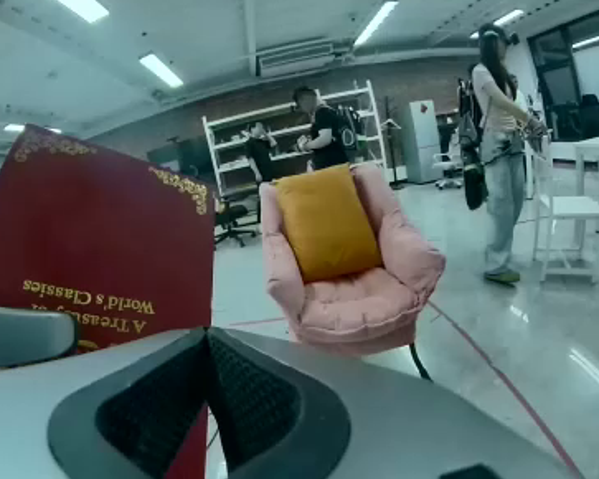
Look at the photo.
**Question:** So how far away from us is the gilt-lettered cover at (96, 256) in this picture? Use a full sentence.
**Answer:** The image puts the gilt-lettered cover at (96, 256) at a depth of 120 mm.

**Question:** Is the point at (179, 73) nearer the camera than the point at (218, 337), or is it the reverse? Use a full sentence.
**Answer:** Of the point at (179, 73) and the point at (218, 337), the one in front from the camera's view is the point at (218, 337).

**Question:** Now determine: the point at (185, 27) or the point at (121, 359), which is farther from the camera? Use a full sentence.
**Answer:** Measured from the camera, the farther of the point at (185, 27) and the point at (121, 359) is the point at (185, 27).

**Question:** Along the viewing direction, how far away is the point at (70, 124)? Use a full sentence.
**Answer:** Relative to the camera, the point at (70, 124) sits at a depth of 3244 mm.

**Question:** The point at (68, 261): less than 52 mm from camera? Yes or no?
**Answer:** no

